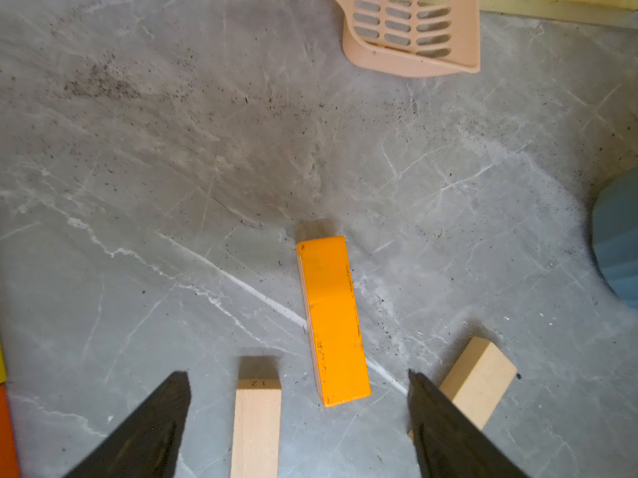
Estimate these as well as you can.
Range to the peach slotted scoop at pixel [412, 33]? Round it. In this image, the depth of the peach slotted scoop at pixel [412, 33] is roughly 20 cm.
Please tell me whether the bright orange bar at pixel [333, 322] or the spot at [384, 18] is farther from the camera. Comparing how far the bright orange bar at pixel [333, 322] and the spot at [384, 18] are from the camera, the farther is the spot at [384, 18].
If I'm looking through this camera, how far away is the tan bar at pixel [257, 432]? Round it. The camera is separated from the tan bar at pixel [257, 432] by 14 cm.
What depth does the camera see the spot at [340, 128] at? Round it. Relative to the camera, the spot at [340, 128] sits at a depth of 19 cm.
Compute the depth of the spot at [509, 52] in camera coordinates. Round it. The camera is separated from the spot at [509, 52] by 24 cm.
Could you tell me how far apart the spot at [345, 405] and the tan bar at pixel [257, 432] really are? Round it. Measured in 3D, the distance from the spot at [345, 405] to the tan bar at pixel [257, 432] is 6 cm.
